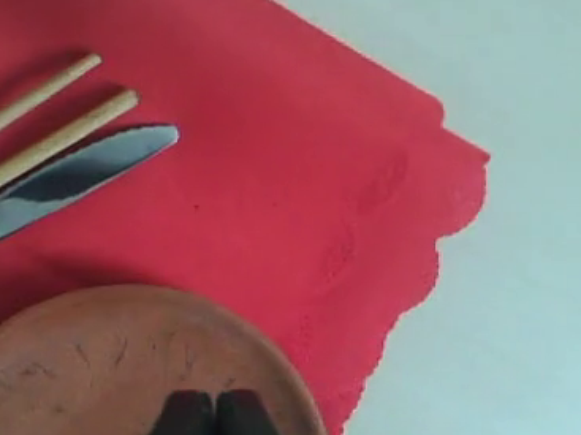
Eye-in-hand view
Seen from the camera, the point at (521, 258) lies at a depth of 33.7 cm.
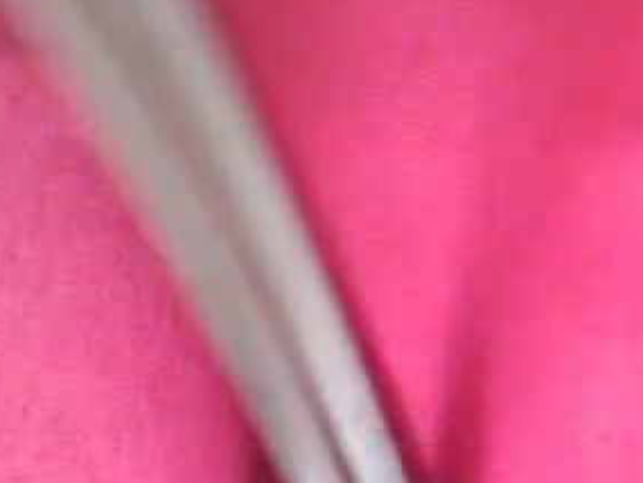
Seen from the camera, the point at (474, 472) lies at a depth of 11.9 cm.
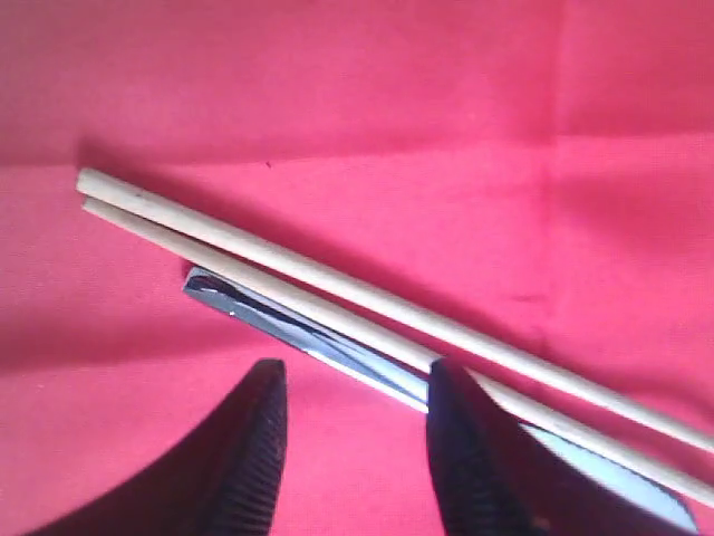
Seen from the camera, the point at (486, 334) lies at a depth of 17.7 cm.
